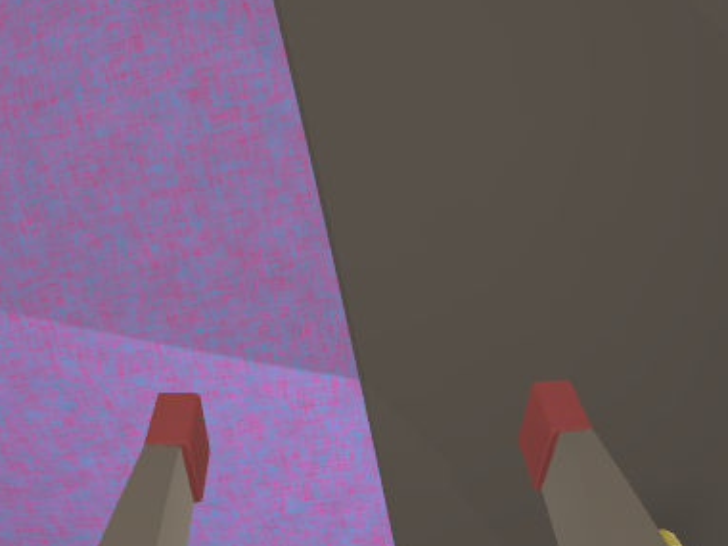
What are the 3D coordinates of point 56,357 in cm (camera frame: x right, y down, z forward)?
(-61.6, 17.0, 113.7)

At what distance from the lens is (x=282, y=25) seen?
0.21 meters

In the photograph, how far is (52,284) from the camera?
109.2cm

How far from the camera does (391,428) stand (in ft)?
0.88

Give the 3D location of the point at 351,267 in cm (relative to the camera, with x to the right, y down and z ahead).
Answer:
(-0.5, -0.2, 24.3)

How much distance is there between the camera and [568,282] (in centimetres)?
25.3

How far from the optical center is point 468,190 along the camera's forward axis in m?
0.24

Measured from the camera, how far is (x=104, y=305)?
1.11 metres

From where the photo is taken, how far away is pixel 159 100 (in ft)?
3.32

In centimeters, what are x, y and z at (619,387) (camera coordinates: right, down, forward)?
(12.0, 5.3, 27.1)

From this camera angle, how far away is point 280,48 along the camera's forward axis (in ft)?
3.29

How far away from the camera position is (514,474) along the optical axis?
0.28 metres
